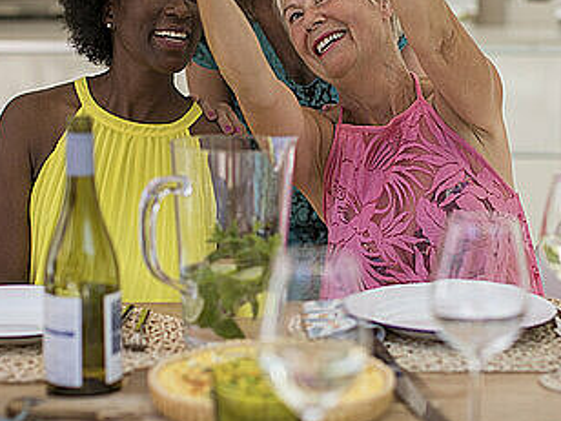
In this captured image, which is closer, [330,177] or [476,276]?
[476,276]

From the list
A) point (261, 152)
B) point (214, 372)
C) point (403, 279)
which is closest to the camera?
point (214, 372)

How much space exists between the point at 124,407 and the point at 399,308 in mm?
397

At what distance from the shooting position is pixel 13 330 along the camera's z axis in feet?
4.06

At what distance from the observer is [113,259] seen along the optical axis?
1.11 meters

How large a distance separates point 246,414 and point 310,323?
0.35ft

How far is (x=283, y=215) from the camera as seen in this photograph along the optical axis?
111 centimetres

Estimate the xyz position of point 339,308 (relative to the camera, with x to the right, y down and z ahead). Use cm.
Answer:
(5, 8, 98)

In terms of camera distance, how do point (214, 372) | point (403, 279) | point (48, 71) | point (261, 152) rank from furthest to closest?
1. point (48, 71)
2. point (403, 279)
3. point (261, 152)
4. point (214, 372)

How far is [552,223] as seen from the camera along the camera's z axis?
1105 millimetres

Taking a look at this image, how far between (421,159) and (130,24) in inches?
19.6

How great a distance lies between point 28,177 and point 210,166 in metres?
0.76

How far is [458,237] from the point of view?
949 millimetres

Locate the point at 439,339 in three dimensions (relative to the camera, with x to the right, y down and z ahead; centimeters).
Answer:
(17, 14, 122)

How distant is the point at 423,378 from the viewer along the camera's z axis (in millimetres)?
1119

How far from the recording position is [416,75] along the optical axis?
1.84 metres

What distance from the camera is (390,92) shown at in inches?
69.7

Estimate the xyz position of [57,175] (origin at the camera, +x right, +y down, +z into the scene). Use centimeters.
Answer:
(-34, -5, 177)

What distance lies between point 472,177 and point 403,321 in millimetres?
504

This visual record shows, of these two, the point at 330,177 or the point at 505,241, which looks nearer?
the point at 505,241

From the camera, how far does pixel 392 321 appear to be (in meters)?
1.25

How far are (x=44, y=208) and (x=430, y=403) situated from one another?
905mm
